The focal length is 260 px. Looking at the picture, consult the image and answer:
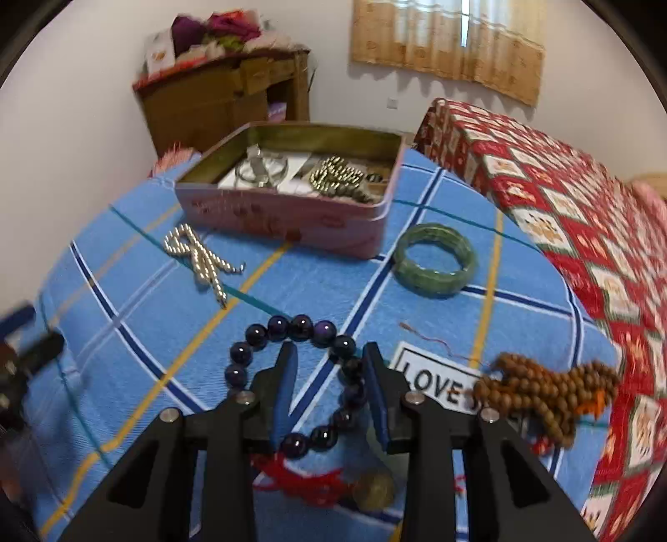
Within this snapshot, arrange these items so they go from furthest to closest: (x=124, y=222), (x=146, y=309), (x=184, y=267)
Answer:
1. (x=124, y=222)
2. (x=184, y=267)
3. (x=146, y=309)

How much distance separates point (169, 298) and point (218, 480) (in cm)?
16.1

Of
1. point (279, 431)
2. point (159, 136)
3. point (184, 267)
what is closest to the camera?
point (279, 431)

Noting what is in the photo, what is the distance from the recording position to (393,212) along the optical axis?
0.218m

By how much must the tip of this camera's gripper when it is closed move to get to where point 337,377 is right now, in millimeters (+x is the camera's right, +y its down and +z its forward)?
(6, 14, 4)

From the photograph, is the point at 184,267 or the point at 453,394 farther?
the point at 184,267

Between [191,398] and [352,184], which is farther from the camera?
[352,184]

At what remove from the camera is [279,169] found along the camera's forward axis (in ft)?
0.900

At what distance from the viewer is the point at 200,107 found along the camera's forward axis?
835mm

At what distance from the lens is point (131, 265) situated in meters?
0.191

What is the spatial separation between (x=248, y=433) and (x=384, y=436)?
4.0 cm

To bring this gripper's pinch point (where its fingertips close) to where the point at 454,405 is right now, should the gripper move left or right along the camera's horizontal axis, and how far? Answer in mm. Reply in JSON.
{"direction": "right", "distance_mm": 70}

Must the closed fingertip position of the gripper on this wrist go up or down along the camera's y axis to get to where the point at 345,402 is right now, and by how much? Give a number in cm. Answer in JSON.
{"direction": "down", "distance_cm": 2.3}

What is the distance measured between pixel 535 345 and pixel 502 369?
1.60 inches

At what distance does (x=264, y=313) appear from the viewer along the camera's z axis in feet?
0.529

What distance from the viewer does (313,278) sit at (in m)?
0.178

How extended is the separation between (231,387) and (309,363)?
0.047 m

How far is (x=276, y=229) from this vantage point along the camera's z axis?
7.72 inches

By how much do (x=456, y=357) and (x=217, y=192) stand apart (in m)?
0.210

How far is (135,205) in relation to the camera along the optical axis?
0.252 metres

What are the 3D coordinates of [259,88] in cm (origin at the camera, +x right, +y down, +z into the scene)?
(-30.2, -90.5, 89.4)

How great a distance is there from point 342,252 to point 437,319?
84mm

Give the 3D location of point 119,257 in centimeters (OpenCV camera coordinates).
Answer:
(-21.0, -2.8, 19.7)

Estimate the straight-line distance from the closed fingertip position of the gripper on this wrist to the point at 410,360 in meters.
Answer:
0.048

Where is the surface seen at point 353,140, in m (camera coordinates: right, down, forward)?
(0.032, -0.165, 0.259)

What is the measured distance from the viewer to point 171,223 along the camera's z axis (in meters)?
0.228

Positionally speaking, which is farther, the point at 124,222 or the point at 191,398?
the point at 124,222
